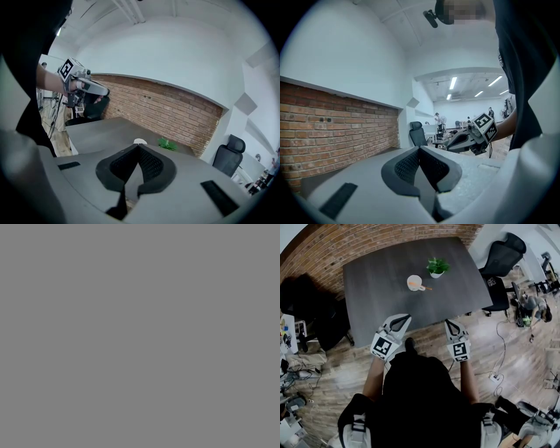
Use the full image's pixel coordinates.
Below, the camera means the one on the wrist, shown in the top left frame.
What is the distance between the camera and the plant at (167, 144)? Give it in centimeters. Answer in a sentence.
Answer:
Relative to the camera, the plant at (167, 144) sits at a depth of 46.0 centimeters.
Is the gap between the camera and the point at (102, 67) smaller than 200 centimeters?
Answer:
Yes
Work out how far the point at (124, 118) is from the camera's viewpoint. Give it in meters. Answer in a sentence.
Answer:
Along the camera's viewing axis, the point at (124, 118) is 1.080 meters out.
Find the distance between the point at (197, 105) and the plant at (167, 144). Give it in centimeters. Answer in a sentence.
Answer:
From the point at (197, 105) to the plant at (167, 144) it is 65.8 centimeters.
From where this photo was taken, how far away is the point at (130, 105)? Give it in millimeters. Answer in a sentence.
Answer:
The z-distance from the camera to the point at (130, 105) is 1028 millimeters.
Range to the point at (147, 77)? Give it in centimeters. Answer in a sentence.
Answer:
Relative to the camera, the point at (147, 77) sits at a depth of 76.7 centimeters.
